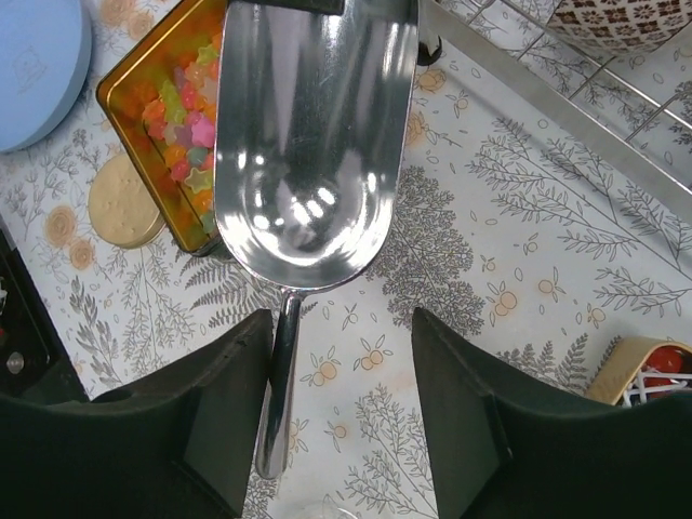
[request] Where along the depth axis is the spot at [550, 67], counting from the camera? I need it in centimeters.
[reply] 28.1 cm
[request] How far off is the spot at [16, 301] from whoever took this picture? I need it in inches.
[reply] 15.7 in
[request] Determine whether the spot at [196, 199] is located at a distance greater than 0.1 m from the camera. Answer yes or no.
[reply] yes
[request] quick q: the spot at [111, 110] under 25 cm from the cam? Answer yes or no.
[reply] no
